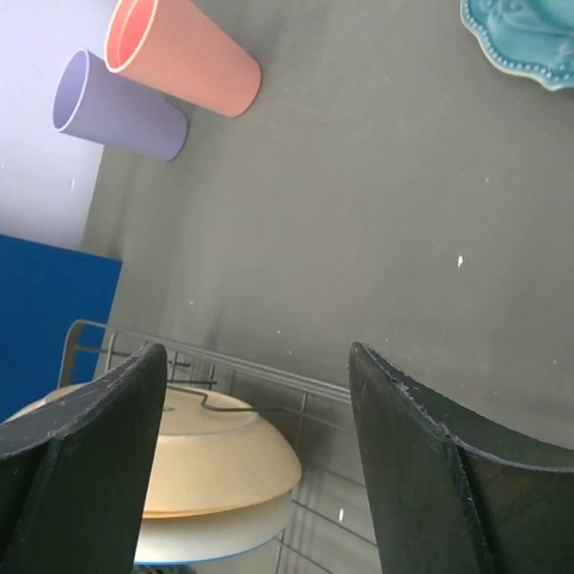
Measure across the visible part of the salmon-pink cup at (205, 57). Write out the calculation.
Physical size ≈ 14.3 cm
Edges: (111, 21), (260, 78)
Size in pixels = √((260 - 111)² + (78 - 21)²) = 160 px
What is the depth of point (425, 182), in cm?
31.4
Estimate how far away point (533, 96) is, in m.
0.27
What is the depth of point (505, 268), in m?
0.27
